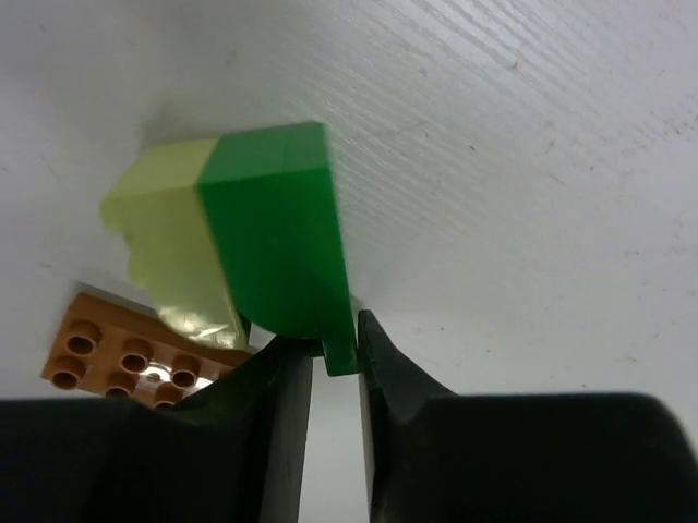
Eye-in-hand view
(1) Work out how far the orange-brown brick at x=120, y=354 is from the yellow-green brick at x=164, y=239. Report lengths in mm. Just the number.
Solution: 62
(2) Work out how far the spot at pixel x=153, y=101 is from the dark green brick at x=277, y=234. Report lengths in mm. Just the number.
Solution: 50
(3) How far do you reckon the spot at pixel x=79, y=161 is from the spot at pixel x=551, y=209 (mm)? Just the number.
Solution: 141
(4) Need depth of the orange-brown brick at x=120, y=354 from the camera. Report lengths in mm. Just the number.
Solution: 135
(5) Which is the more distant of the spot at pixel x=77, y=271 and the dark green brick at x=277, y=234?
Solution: spot at pixel x=77, y=271
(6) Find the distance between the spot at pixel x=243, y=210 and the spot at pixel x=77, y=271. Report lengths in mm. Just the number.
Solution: 73
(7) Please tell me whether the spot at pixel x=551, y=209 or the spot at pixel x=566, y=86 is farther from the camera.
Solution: spot at pixel x=551, y=209
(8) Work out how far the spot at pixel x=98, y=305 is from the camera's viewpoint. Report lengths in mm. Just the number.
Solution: 134
